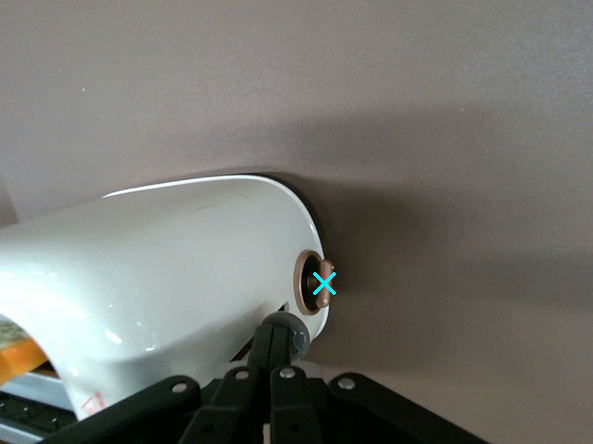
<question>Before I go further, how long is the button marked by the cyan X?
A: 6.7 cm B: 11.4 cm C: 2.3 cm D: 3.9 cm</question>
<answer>D</answer>
